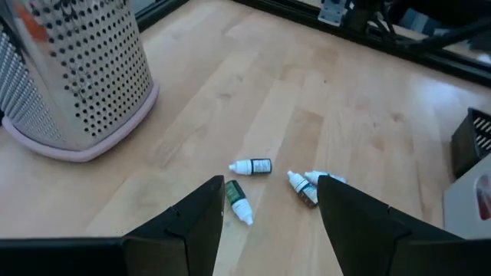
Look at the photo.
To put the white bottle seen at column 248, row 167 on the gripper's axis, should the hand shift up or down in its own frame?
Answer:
down
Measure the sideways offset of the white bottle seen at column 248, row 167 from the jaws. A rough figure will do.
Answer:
10 mm to the left
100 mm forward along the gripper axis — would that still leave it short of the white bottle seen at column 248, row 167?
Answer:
yes
